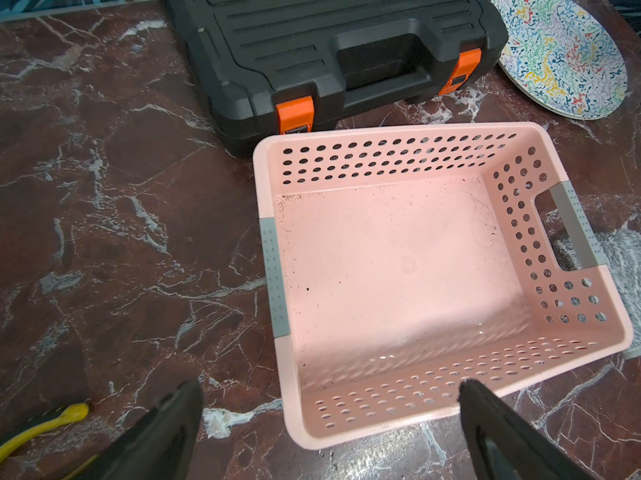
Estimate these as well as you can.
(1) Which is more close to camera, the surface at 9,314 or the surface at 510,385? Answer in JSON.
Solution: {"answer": "surface at 510,385"}
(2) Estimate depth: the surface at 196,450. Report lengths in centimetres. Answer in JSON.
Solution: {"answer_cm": 22.5}
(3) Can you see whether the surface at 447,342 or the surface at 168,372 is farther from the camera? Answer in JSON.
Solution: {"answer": "surface at 447,342"}
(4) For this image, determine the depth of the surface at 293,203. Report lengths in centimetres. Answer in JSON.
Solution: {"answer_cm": 29.5}
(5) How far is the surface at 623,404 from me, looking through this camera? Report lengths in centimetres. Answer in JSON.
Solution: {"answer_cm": 29.0}
